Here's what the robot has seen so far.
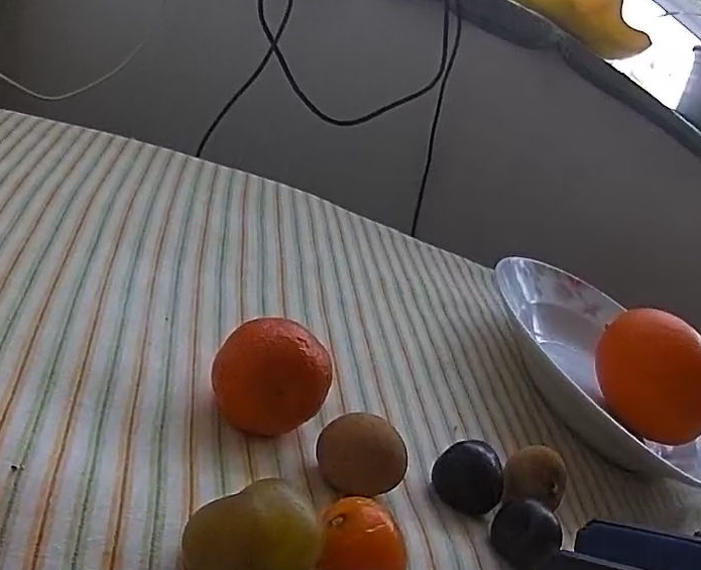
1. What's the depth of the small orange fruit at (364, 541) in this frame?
5.5 inches.
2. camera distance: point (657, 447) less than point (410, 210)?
Yes.
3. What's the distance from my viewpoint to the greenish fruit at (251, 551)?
4.8 inches.
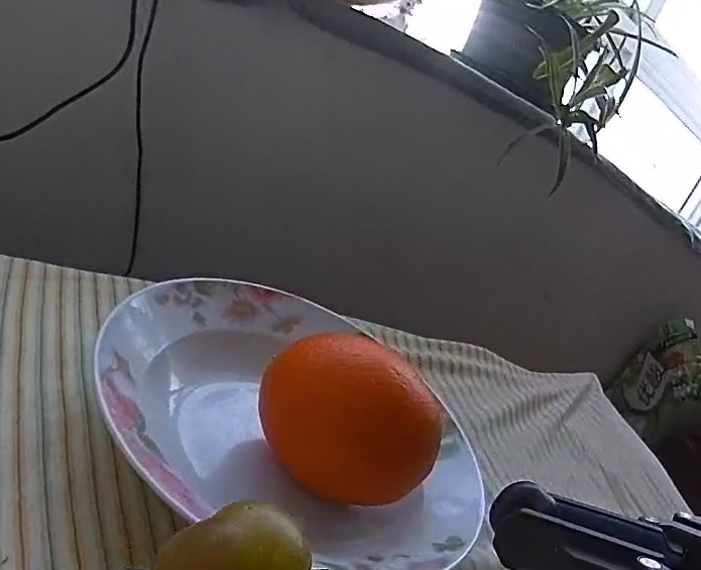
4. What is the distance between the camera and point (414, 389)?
9.4 inches.
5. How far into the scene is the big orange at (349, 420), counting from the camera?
8.8 inches.
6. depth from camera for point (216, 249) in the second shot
22.2 inches.
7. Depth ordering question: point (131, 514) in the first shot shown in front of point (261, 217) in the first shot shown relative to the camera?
Yes.
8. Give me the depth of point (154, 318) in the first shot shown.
8.5 inches.
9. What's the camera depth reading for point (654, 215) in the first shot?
25.1 inches.
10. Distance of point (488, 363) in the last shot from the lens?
18.1 inches.
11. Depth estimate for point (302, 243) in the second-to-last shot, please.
12.4 inches.
